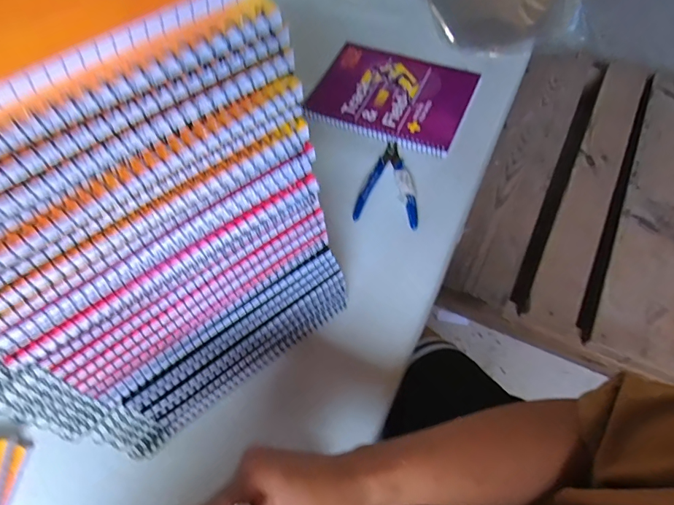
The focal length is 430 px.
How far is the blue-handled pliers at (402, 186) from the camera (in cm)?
48.9
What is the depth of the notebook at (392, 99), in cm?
55.9
